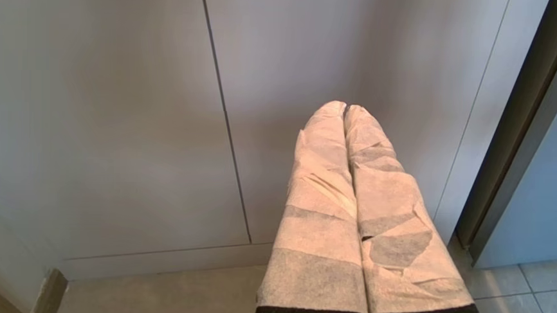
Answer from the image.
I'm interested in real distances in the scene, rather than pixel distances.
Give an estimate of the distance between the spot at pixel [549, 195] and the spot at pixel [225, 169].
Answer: 26.8 inches.
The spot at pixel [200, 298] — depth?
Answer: 43.4 inches.
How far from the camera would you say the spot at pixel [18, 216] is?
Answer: 35.2 inches.
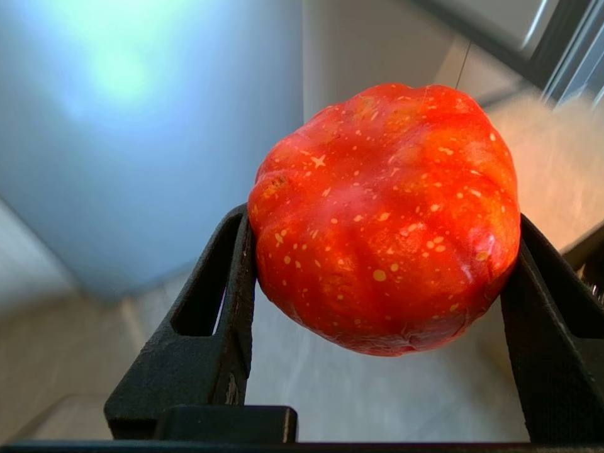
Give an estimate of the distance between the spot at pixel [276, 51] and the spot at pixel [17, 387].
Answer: 38.0 inches.
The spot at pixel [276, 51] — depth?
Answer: 32.6 inches.
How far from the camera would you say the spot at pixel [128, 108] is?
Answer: 29.9 inches.
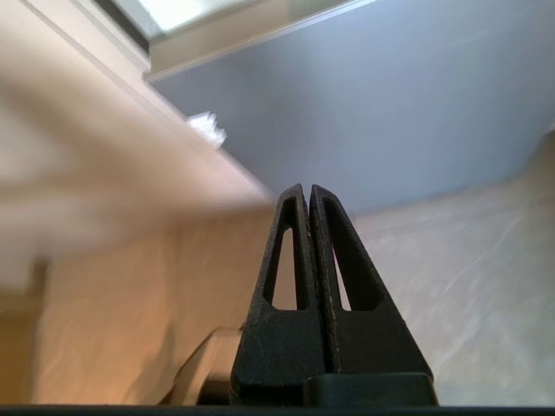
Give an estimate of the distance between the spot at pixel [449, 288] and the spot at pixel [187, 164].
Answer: 30.1 inches.
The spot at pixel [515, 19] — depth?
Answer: 19.2 inches.
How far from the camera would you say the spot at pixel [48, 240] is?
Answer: 47.1 inches.
